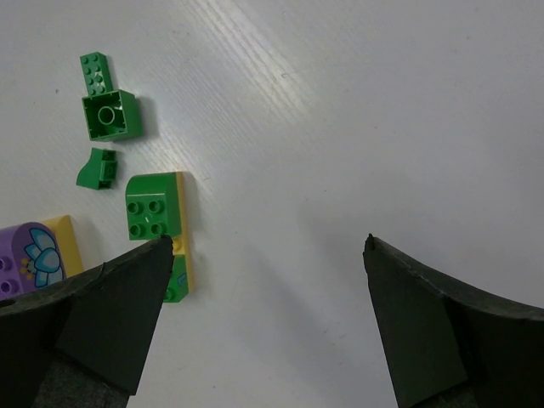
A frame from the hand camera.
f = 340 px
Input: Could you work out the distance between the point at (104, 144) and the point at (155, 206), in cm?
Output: 7.9
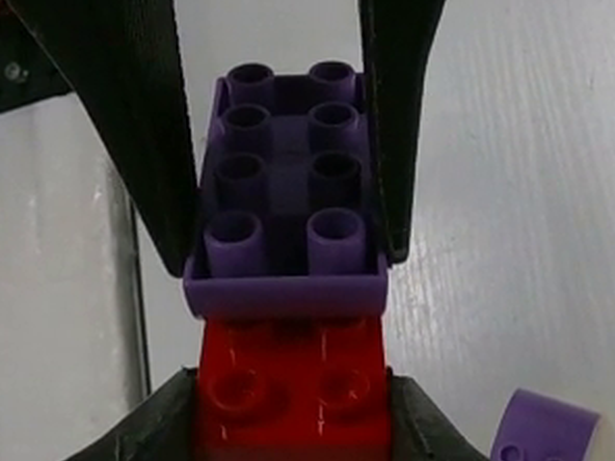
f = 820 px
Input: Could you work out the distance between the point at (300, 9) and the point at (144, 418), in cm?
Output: 34.7
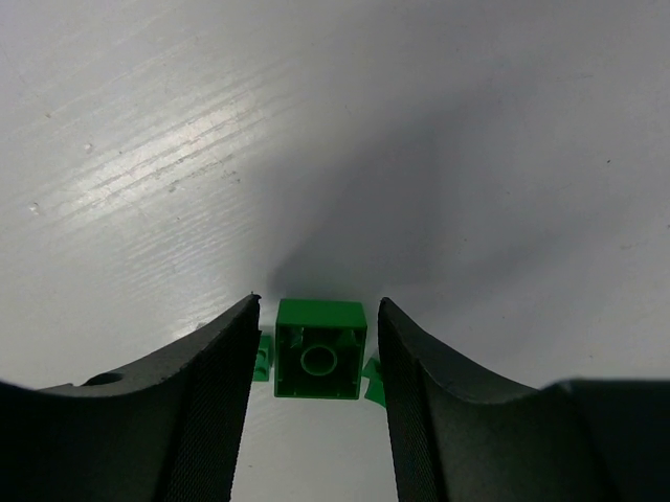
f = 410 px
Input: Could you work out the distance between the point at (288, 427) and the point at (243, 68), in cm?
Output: 14.8
